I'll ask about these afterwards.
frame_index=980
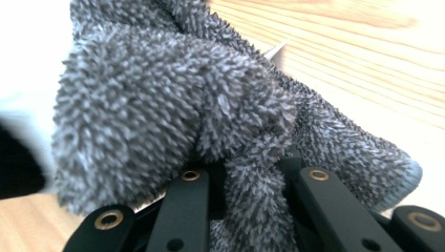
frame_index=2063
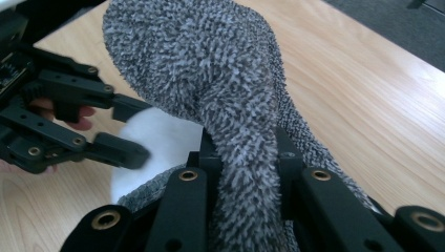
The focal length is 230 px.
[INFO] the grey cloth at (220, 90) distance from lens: 8.1 cm
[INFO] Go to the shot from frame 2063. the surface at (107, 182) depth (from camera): 25.1 cm
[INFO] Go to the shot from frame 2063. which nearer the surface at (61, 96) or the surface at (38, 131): The surface at (38, 131)
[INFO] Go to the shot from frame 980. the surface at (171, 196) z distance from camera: 6.3 cm
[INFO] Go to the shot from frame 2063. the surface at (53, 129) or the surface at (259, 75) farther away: The surface at (53, 129)
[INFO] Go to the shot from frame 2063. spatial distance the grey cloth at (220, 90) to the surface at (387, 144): 24.6 cm
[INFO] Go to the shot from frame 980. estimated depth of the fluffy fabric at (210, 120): 7.4 cm
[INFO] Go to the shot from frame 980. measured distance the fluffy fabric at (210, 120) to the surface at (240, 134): 1.1 cm
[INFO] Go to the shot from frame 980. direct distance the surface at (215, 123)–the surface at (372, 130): 7.9 cm
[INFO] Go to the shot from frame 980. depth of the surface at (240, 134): 7.7 cm
